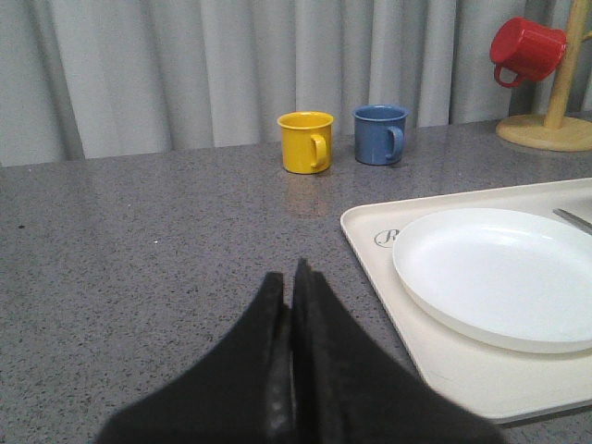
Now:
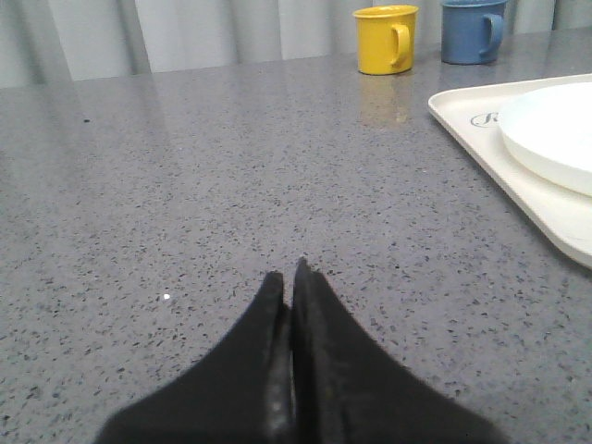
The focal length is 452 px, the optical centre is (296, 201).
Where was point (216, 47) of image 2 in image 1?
[151, 135]
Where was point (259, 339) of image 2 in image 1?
on the gripper
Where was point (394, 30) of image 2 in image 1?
[313, 140]
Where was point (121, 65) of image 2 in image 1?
[54, 149]
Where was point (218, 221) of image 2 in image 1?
[154, 360]
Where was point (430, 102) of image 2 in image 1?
[342, 219]
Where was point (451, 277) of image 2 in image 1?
hidden
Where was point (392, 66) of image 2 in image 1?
[312, 167]
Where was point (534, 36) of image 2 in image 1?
[433, 131]
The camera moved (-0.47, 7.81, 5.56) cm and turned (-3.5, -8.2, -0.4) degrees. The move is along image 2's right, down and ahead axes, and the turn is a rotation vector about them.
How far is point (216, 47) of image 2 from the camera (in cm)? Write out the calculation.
In image 1: (151, 135)
Lens distortion: small
With the camera's turn undone = (151, 135) rotated by (3.5, 8.2, 0.4) degrees = (219, 108)
Shift in y = 108 - 47 = 61 px
Pixels from centre = 108 - 201 = -93 px
Depth = (focal length * move down - pixels from centre * move ahead) / shift = (452 * 7.81 - (-93) * 5.56) / 61 = (3530.12 - (-517.08)) / 61 = 4047.2 / 61 = 66.3 cm
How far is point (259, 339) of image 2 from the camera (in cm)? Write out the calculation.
In image 1: it moves with the camera, so can't triangulate
Depth ~ 8.3 cm
